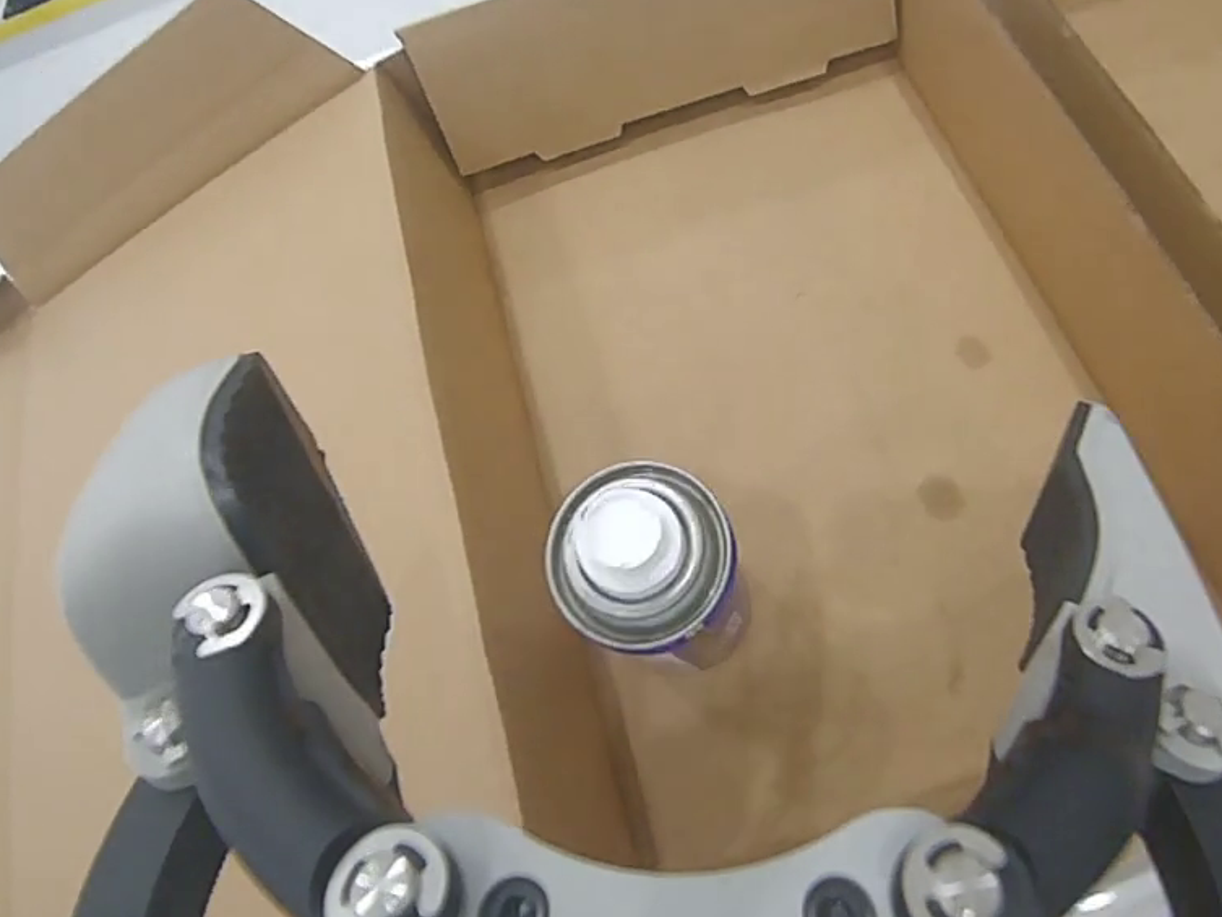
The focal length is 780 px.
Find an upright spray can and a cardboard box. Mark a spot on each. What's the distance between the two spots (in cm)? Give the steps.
Upright spray can: at (643, 573), depth ≈ 16.2 cm
Cardboard box: at (656, 129), depth ≈ 34.6 cm
Offset across the image ≈ 14.8 cm
Depth offset = 34.6 - 16.2 = 18.4 cm
Straight-line distance = √(offset across the image² + depth offset²) = √(14.8² + 18.4²) = 23.6 cm
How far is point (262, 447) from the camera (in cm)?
10.6
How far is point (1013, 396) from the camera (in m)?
0.277
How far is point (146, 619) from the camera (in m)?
0.092
